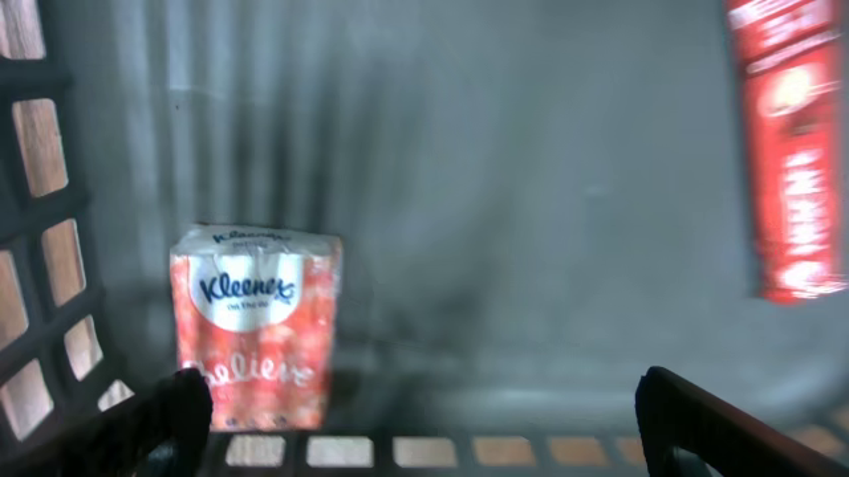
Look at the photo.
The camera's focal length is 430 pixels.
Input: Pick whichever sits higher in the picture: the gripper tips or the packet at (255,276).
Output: The packet at (255,276) is higher in the picture.
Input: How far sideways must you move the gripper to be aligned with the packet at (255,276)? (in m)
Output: My estimate is 0.054 m left.
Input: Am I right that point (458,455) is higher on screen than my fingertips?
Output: No.
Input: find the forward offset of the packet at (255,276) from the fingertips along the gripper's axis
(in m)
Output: I'd say 0.049 m.
